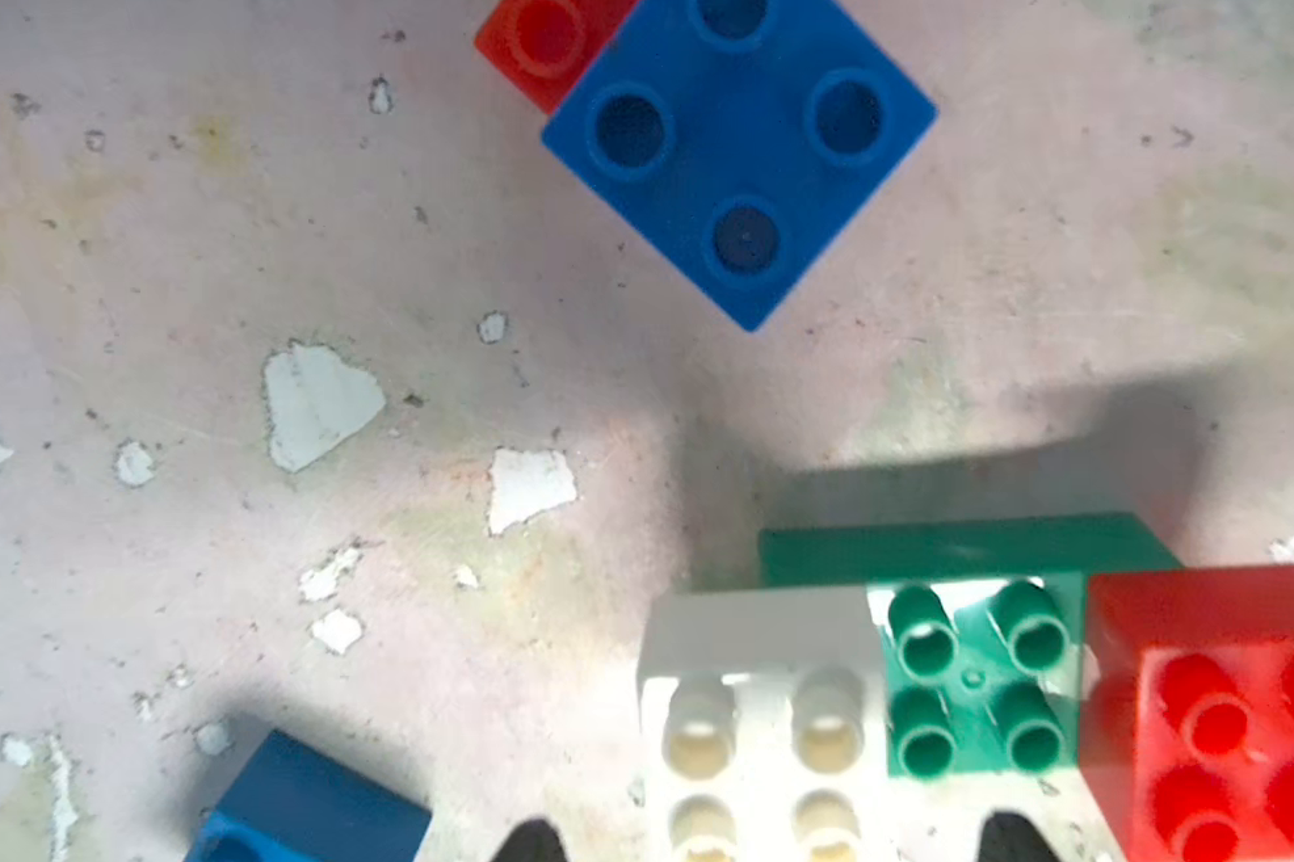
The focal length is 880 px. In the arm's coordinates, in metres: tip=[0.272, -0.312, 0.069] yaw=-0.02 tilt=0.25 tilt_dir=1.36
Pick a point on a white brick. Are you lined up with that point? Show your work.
White brick: pixel (765, 661)
Going straight down, the gripper lands at: (763, 727)
Error right in the image ≈ 0.000 m
Error up in the image ≈ 0.007 m
Image right, in the arm's axes = (cos(yaw), sin(yaw)) = (cos(-0.02), sin(-0.02)) = (1.000, -0.020)
Image up, in the arm's axes = (-sin(yaw), cos(yaw)) = (0.020, 1.000)
Move = error right * image right + error up * image up = 0.000 * (1.000, -0.020) + 0.007 * (0.020, 1.000) = (0.000, 0.007) m
Target = tip + move = (0.272, -0.312) + (0.000, 0.007) = (0.272, -0.305) m
Length of the move = sqrt(0.000^2 + 0.007^2) = 0.007 m
Lined up (within 0.02 m)? 0.007 < 0.02, so yes
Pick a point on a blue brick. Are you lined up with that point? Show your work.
Blue brick: pixel (739, 121)
Going straight down, the gripper lands at: (763, 727)
Error right in the image ≈ -0.002 m
Error up in the image ≈ 0.069 m
Image right, in the arm's axes = (cos(yaw), sin(yaw)) = (cos(-0.02), sin(-0.02)) = (1.000, -0.020)
Image up, in the arm's axes = (-sin(yaw), cos(yaw)) = (0.020, 1.000)
Move = error right * image right + error up * image up = -0.002 * (1.000, -0.020) + 0.069 * (0.020, 1.000) = (-0.001, 0.069) m
Target = tip + move = (0.272, -0.312) + (-0.001, 0.069) = (0.271, -0.243) m
Length of the move = sqrt((-0.001)^2 + 0.069^2) = 0.069 m
Lined up (within 0.02 m)? 0.069 >= 0.02, so no
